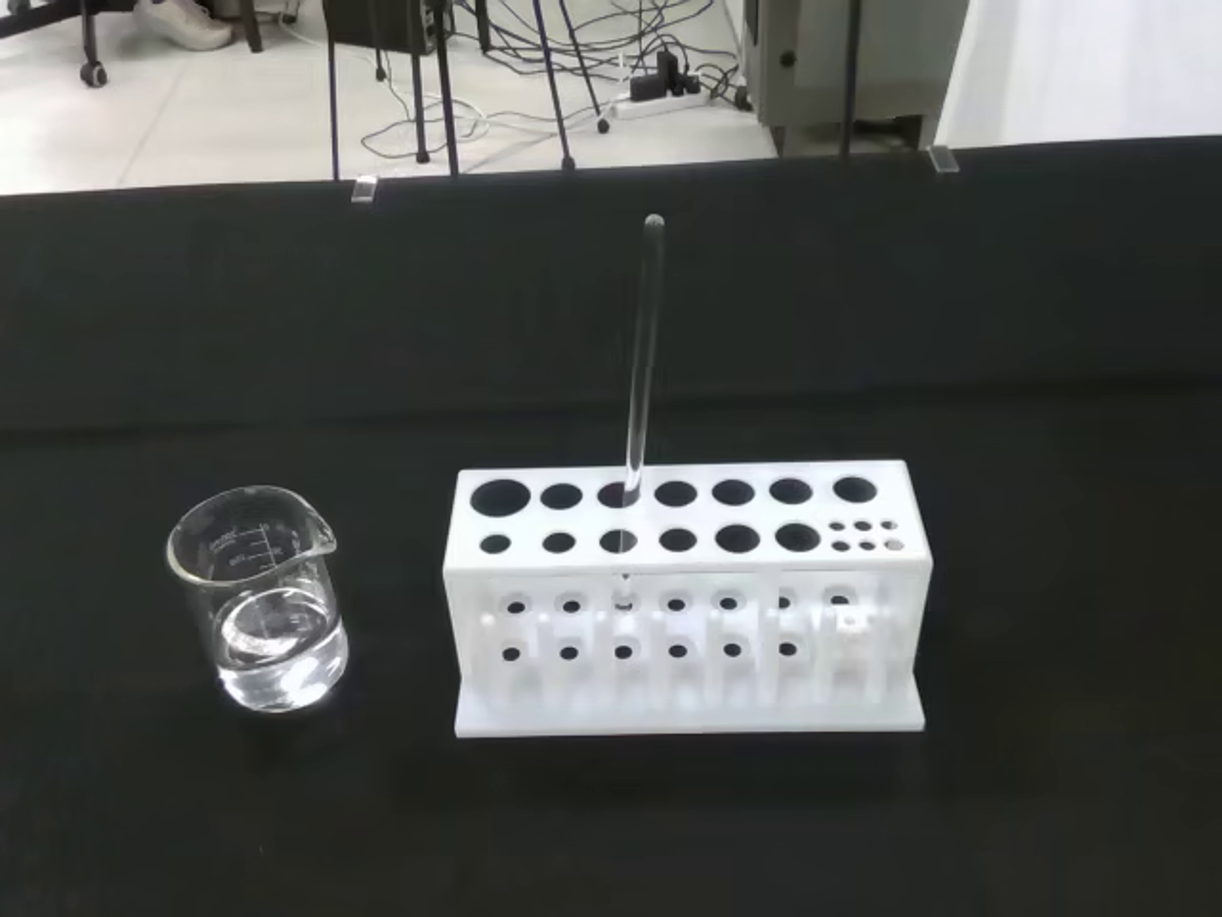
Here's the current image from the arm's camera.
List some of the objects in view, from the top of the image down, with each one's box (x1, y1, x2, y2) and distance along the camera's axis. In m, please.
1. white power strip: [613, 90, 710, 120]; 2.847 m
2. glass stirring rod: [615, 214, 664, 609]; 0.490 m
3. white test tube rack: [445, 460, 932, 737]; 0.551 m
4. glass beaker: [166, 485, 348, 713]; 0.602 m

